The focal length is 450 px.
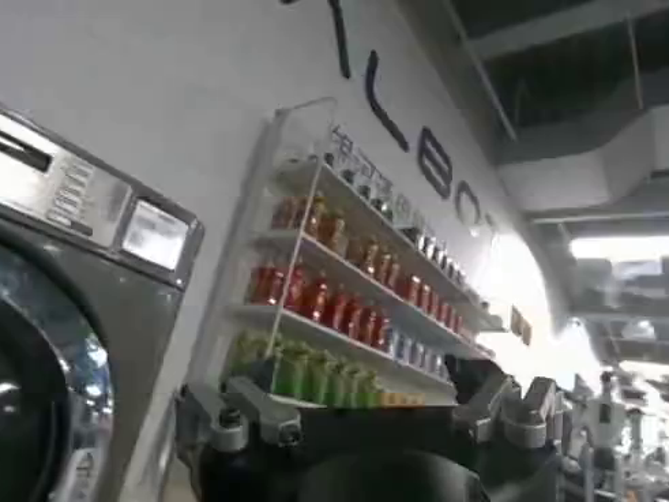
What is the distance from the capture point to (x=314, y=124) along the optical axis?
7.812 feet

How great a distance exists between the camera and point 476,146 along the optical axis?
4.360 metres

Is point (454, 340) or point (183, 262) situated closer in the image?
point (183, 262)

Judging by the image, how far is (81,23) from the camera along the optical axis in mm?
1519

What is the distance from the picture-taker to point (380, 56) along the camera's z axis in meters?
3.006

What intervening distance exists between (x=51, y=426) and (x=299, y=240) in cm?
124.3

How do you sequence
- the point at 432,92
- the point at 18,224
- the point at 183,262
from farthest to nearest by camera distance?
the point at 432,92 > the point at 183,262 > the point at 18,224

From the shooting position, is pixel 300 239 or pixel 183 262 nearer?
pixel 183 262

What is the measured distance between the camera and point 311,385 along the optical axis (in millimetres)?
2060

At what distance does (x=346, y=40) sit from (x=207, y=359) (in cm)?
199.0

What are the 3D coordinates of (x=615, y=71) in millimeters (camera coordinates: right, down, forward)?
(2783, -1773, 4410)

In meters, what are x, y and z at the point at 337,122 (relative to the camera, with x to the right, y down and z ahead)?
(0.016, -0.743, 2.627)

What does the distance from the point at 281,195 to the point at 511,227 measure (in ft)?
12.687

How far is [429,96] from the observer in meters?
3.587

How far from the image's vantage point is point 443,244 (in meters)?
3.760

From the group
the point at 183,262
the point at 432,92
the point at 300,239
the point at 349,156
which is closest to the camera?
the point at 183,262

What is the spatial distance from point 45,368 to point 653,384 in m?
8.433

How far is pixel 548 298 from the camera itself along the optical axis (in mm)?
6574

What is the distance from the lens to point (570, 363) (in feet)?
24.183

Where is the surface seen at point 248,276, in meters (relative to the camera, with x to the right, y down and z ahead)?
(-0.385, 0.114, 2.032)

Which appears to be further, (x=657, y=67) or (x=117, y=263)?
(x=657, y=67)

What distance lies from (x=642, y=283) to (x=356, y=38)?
5996 millimetres

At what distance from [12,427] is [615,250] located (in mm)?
6112
